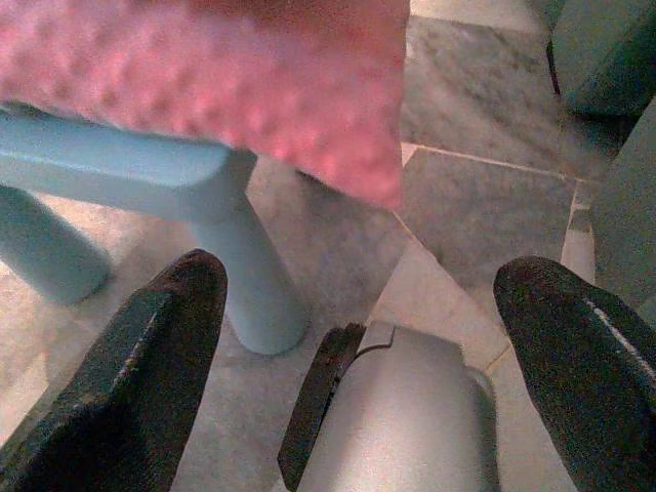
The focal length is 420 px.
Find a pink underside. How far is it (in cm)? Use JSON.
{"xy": [235, 78], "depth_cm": 18.6}
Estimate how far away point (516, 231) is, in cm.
57.7
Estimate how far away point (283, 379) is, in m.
0.485
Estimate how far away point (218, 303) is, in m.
0.096
